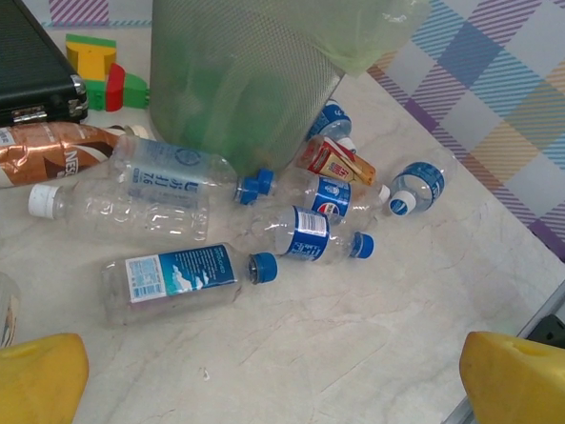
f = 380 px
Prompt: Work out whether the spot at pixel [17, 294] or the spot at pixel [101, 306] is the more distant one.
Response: The spot at pixel [101, 306] is deeper.

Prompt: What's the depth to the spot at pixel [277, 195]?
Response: Roughly 46.5 centimetres from the viewpoint.

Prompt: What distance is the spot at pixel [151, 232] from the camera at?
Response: Depth: 34.6 centimetres.

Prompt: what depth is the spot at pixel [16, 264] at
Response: About 33.0 centimetres.

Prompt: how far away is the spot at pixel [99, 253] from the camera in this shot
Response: The camera is 36.2 centimetres from the spot at pixel [99, 253].

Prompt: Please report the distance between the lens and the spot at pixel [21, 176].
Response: It's about 34.5 centimetres away.

